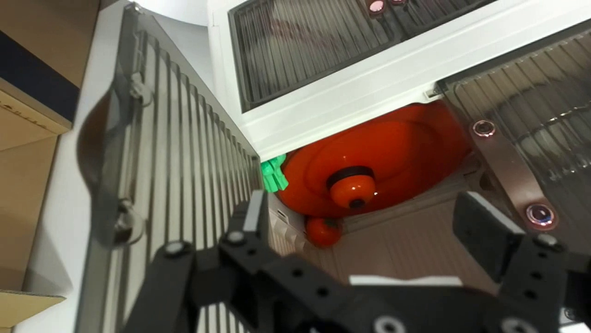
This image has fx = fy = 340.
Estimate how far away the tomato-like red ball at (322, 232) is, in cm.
57.4
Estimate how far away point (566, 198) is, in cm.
24.2
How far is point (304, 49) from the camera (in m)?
0.419
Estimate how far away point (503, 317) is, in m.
0.075
